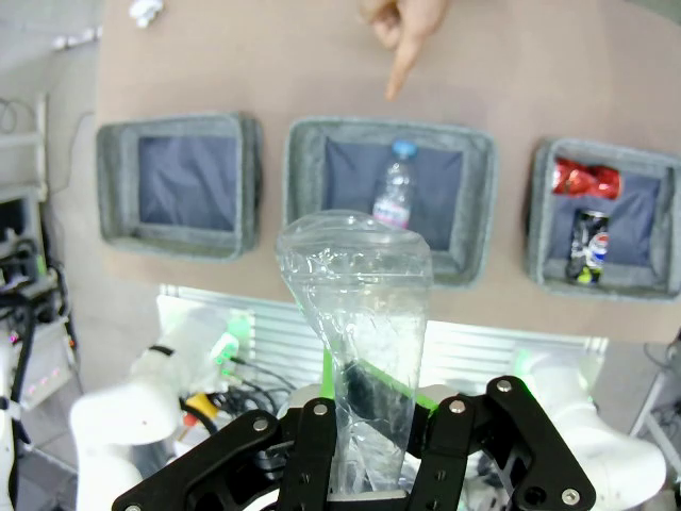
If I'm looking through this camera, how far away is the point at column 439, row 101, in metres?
It's roughly 0.530m from the lens.
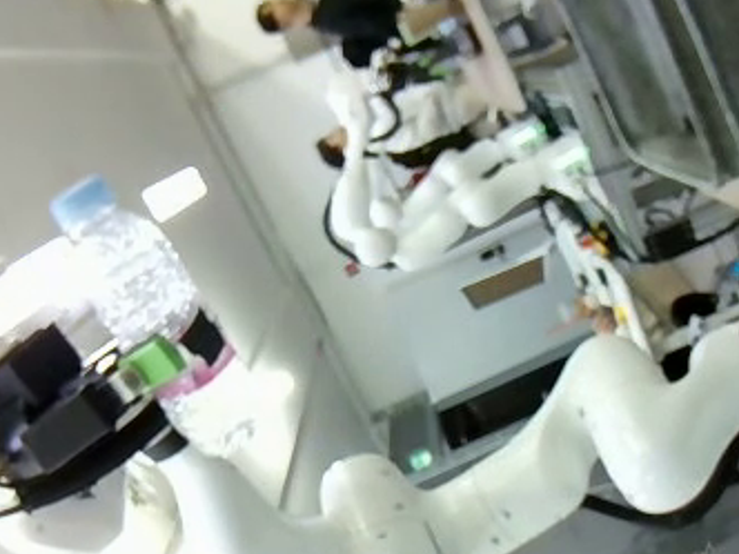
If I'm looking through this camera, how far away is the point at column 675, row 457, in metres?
It's roughly 0.771m from the lens.
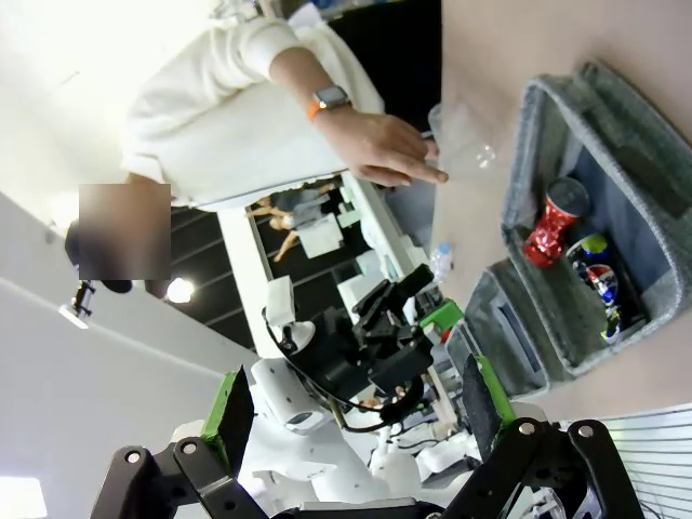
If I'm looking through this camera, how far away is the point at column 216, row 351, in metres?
It's roughly 3.690m from the lens.
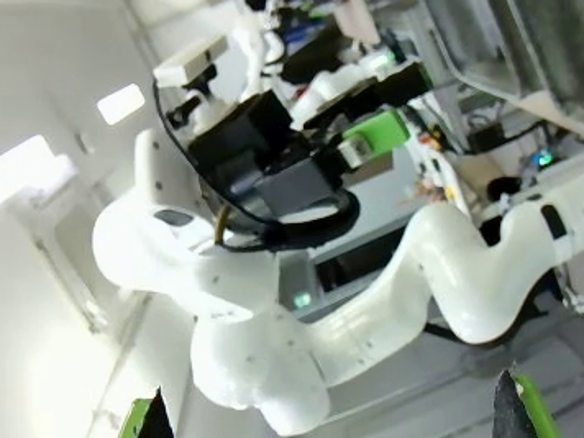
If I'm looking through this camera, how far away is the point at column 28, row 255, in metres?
It's roughly 2.483m from the lens.
